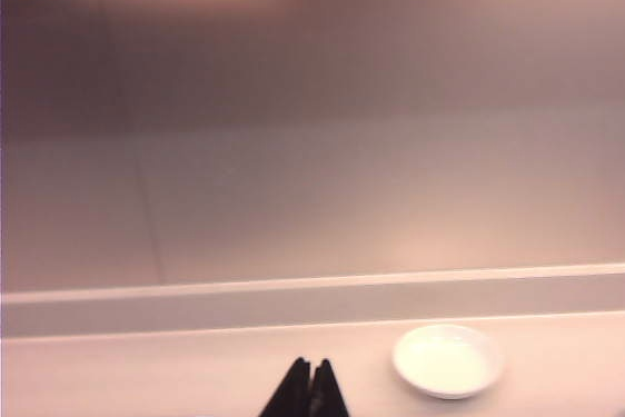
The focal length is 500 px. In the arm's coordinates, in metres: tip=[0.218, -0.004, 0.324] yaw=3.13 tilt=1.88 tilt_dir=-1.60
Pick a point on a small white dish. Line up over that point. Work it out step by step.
Small white dish: at (447, 361)
Going straight down, the gripper lands: below the image
Error right in the image ≈ 0.072 m
Error up in the image ≈ 0.358 m
Image right, in the arm's axes = (cos(yaw), sin(yaw)) = (cos(3.13), sin(3.13)) = (-1.000, 0.012)
Image up, in the arm's axes = (-sin(yaw), cos(yaw)) = (-0.012, -1.000)
Move = error right × image right + error up × image up = 0.072 × (-1.000, 0.012) + 0.358 × (-0.012, -1.000) = (-0.076, -0.357) m
New position = tip + move = (0.218, -0.004) + (-0.076, -0.357) = (0.142, -0.361) m
Distance to move = √((-0.076)² + (-0.357)²) = 0.365 m
Lined up to begin with (within 0.02 m)? 0.365 ≥ 0.02, so no
